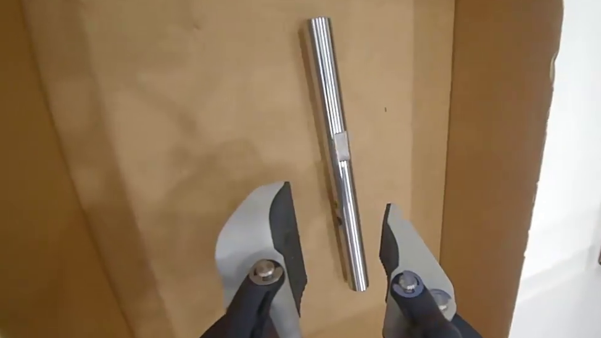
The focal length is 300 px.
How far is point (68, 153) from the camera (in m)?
0.112
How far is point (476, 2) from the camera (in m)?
0.159
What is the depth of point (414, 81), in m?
0.175
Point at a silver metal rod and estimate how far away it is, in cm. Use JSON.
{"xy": [319, 27], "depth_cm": 13.3}
